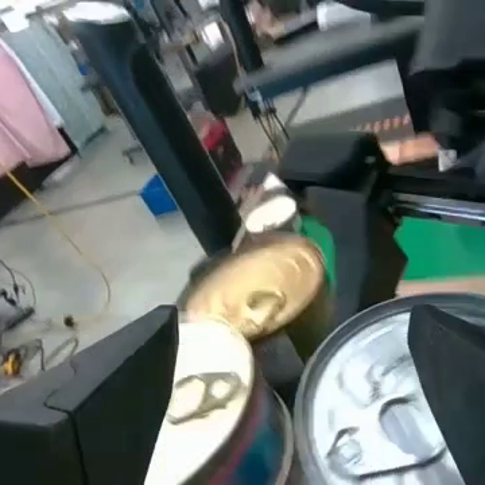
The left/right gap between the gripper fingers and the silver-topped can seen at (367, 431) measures 1.9cm right.
